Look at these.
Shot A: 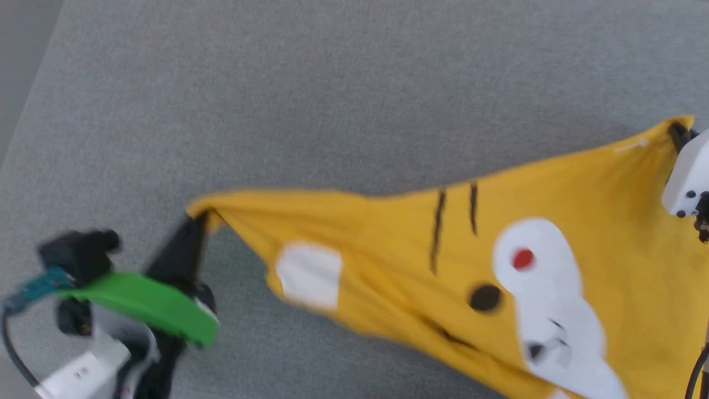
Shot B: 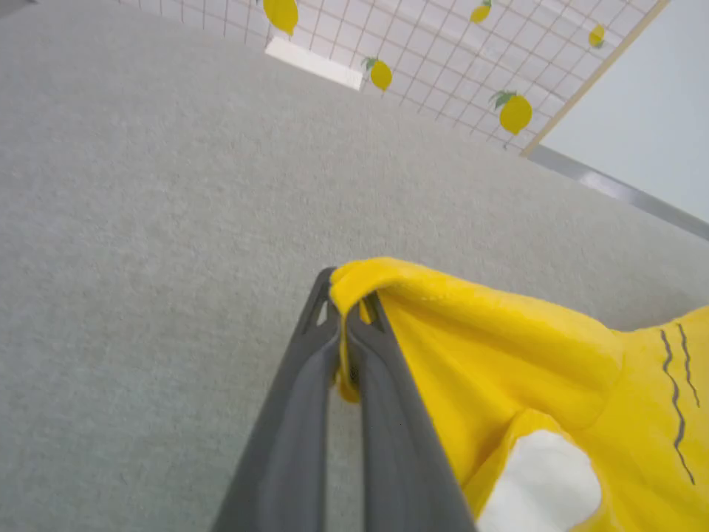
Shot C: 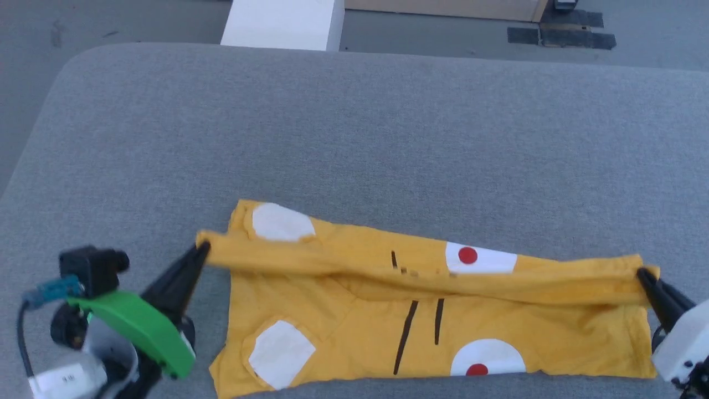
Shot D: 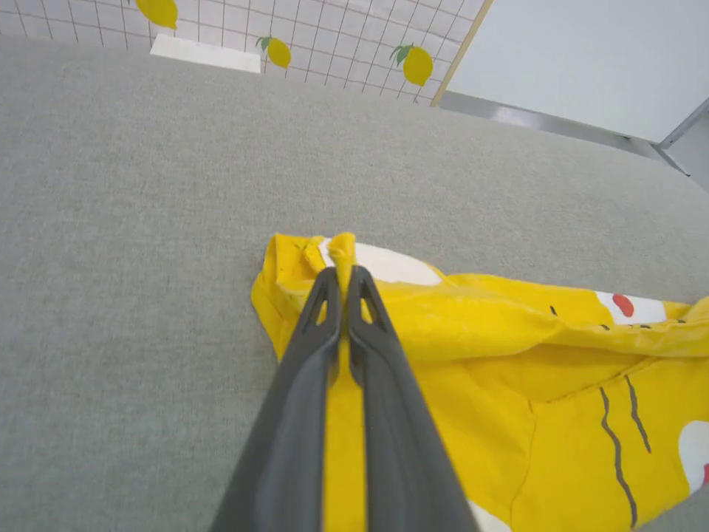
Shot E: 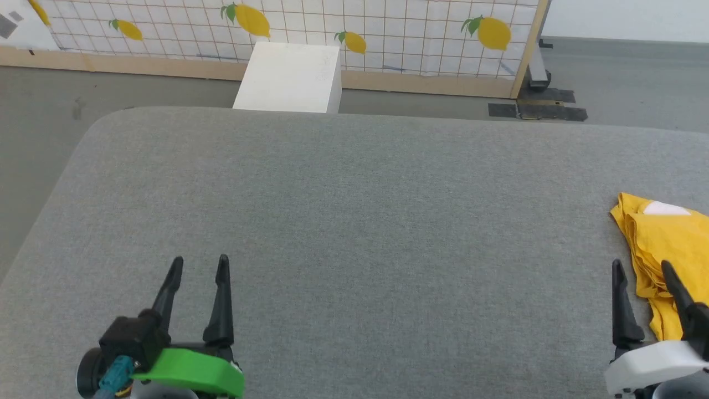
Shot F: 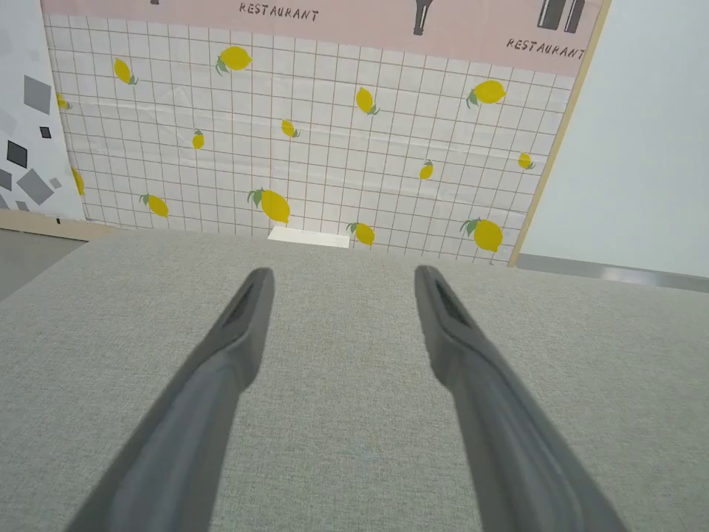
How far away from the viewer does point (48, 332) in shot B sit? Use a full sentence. Point (48, 332) in shot B has a depth from the camera of 15.8 cm.
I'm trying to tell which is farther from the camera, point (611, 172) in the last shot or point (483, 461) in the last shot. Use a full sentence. Comparing point (483, 461) in the last shot and point (611, 172) in the last shot, the more distant object is point (611, 172) in the last shot.
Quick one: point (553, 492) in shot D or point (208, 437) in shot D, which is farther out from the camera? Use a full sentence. As for point (208, 437) in shot D and point (553, 492) in shot D, the farther away is point (553, 492) in shot D.
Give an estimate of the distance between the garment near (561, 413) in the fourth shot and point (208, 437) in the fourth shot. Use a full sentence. The direct distance between the garment near (561, 413) in the fourth shot and point (208, 437) in the fourth shot works out to 20.9 cm.
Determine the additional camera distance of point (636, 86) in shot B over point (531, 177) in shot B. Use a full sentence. Along the optical axis, point (636, 86) in shot B is offset behind point (531, 177) in shot B by 56.3 cm.
